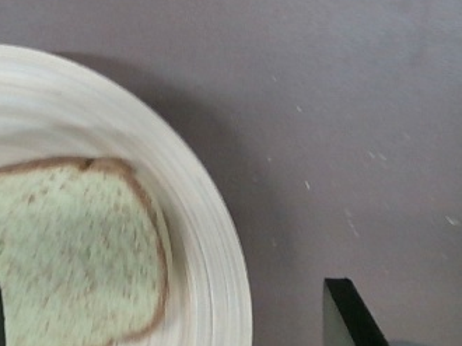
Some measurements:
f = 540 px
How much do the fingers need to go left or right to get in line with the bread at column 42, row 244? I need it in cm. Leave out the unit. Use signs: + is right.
-7.5
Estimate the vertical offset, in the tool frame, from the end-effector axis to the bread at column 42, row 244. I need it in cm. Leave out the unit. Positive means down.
4.1
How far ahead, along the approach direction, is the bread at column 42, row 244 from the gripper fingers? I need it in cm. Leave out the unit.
13.6
